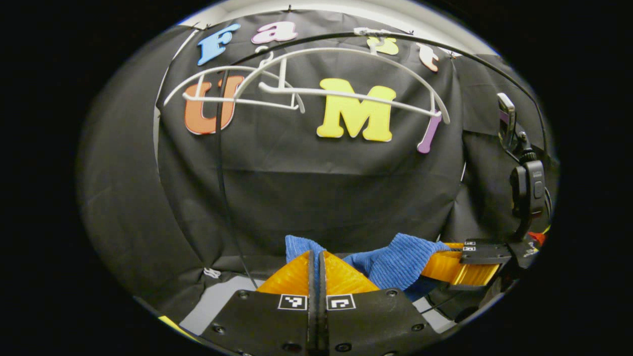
the thin black pole seen at column 220, row 173 depth from viewpoint (cm): 44
Euclidean distance the thin black pole seen at column 220, row 173 to the spot at pixel column 296, row 186 (cm): 31
the spot at pixel column 379, row 114 z distance from camera (cm): 58
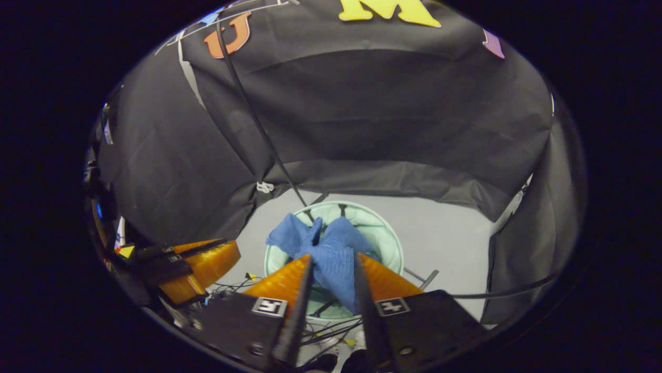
the spot at pixel column 283, row 91 depth from viewpoint (cm): 58
Euclidean distance the spot at pixel column 433, row 204 to the spot at pixel column 429, row 178 (cm): 21
the spot at pixel column 429, row 178 z distance from camera (cm): 89
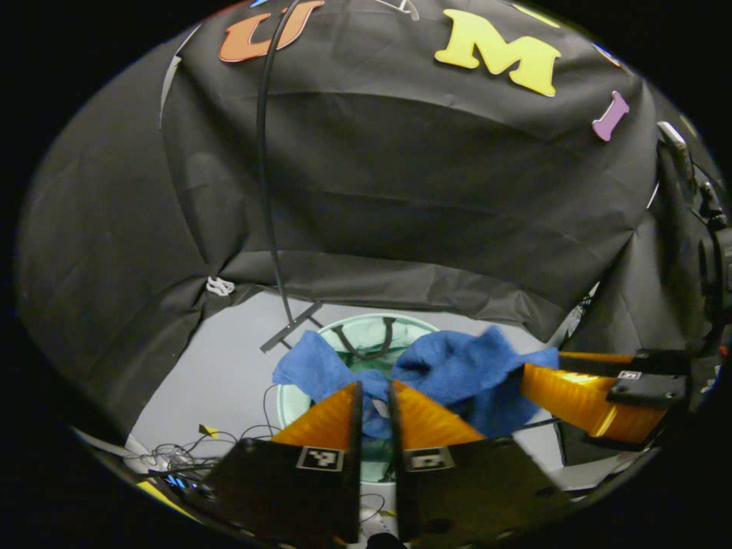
the grey floor seen at column 228, row 366 depth from viewpoint (cm): 71
Euclidean distance the grey floor seen at column 228, row 366 to the thin black stand pole seen at column 266, row 191 (cm): 68
the spot at pixel column 434, row 296 z distance from camera (cm): 103
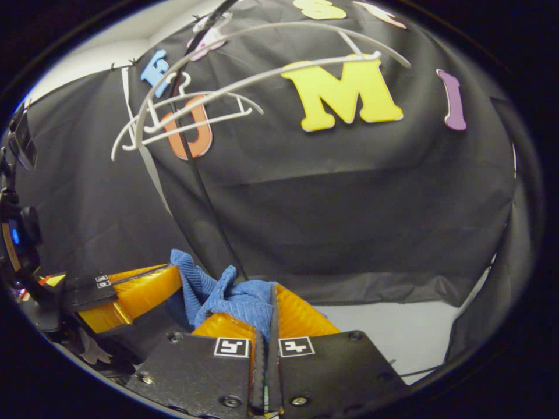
the spot at pixel column 306, row 241 depth from viewpoint (cm): 82
Euclidean distance the spot at pixel column 213, row 271 to the spot at pixel column 375, row 315 (cm): 109
the spot at pixel column 285, row 238 z distance from camera (cm): 84
